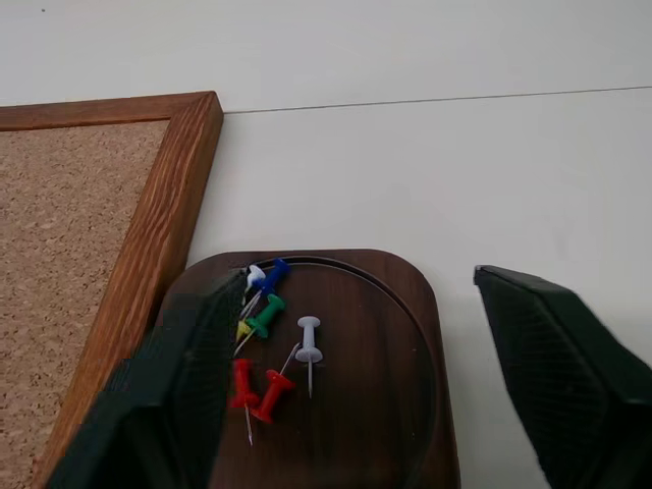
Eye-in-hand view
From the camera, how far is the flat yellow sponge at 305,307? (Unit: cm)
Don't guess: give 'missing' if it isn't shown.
missing
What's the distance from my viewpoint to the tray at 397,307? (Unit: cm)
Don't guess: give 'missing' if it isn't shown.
~13.5 cm
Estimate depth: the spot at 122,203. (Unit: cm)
~17.3 cm
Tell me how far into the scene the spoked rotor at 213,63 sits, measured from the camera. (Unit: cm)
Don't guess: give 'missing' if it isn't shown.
missing
